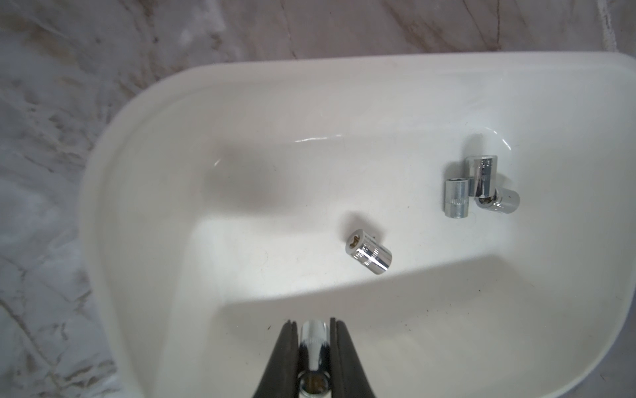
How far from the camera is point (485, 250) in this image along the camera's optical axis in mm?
171

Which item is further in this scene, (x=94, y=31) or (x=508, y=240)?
(x=508, y=240)

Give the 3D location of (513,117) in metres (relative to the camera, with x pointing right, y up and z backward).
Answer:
(0.119, 0.050, -0.133)

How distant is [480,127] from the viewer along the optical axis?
5.74 inches

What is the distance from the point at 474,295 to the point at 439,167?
4.02 inches

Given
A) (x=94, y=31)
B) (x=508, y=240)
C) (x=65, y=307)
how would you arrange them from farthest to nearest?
(x=508, y=240) > (x=65, y=307) > (x=94, y=31)

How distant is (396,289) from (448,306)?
48 millimetres

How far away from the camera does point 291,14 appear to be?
0.121 meters

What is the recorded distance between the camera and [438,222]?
0.159 metres

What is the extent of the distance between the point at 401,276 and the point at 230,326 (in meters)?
0.121

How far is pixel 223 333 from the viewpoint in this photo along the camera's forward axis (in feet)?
0.473

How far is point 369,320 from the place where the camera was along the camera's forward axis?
163 mm

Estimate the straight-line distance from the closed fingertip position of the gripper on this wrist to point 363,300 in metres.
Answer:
0.074

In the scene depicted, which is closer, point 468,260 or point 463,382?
point 463,382

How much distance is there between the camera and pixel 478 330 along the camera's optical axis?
161mm

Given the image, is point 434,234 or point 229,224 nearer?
point 229,224

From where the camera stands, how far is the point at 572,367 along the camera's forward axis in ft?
0.410

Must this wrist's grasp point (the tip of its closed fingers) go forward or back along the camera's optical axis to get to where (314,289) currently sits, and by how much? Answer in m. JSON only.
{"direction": "forward", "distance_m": 0.055}

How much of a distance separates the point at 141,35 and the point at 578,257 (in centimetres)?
26.1

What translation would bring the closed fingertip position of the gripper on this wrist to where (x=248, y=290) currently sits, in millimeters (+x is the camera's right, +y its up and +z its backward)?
(-42, 1, -47)

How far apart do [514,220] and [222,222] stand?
200mm

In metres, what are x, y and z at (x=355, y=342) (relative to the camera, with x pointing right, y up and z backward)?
(0.030, -0.091, -0.162)

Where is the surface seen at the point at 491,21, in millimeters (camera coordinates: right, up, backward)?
(113, 111, -143)

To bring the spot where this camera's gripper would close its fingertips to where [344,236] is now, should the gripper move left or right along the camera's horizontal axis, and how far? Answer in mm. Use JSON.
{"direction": "right", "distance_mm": 20}

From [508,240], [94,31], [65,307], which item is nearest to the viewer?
[94,31]

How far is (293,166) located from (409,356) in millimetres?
144

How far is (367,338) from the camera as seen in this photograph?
163mm
